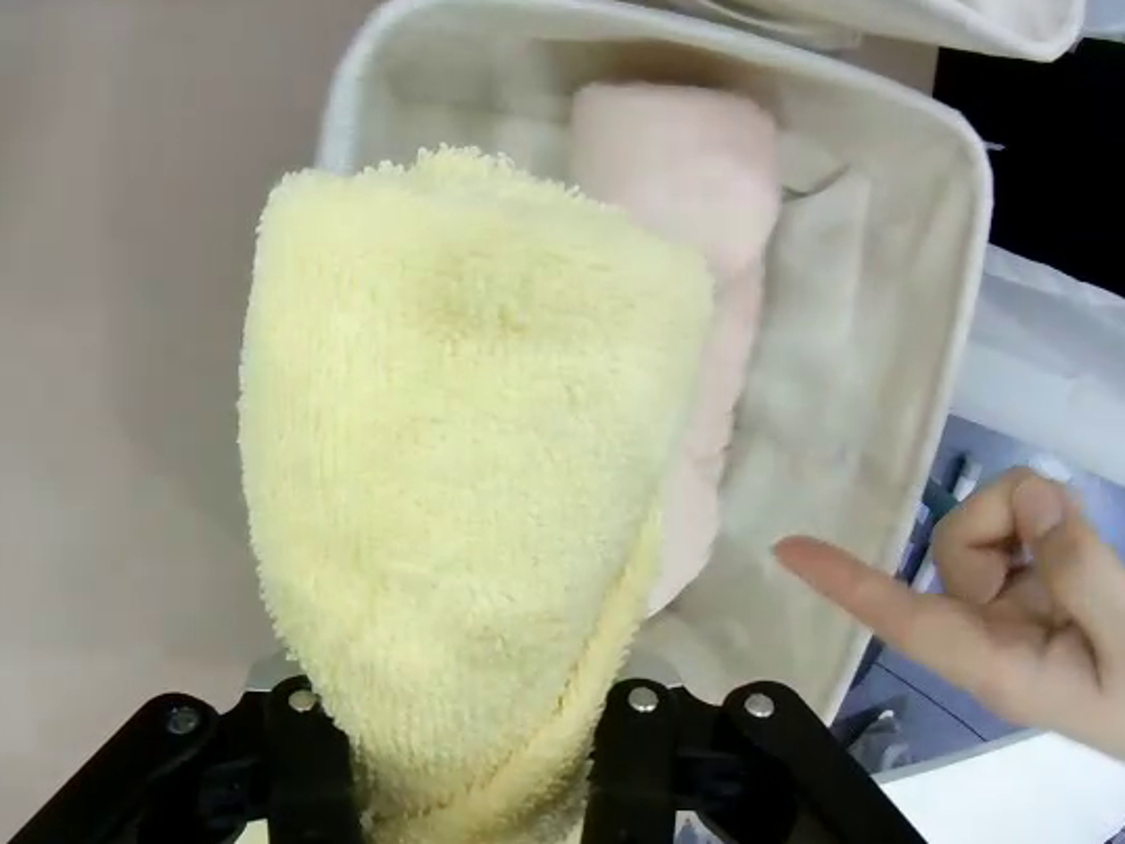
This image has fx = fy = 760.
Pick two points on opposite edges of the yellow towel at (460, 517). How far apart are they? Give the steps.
Physical size ≈ 6.5 cm
Edge pixels: (244, 470), (657, 560)
Size in the image = sqrt((657 - 244)^2 + (560 - 470)^2) = 423 px
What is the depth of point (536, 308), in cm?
9.8
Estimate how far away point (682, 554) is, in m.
0.309
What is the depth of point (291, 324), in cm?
10.3
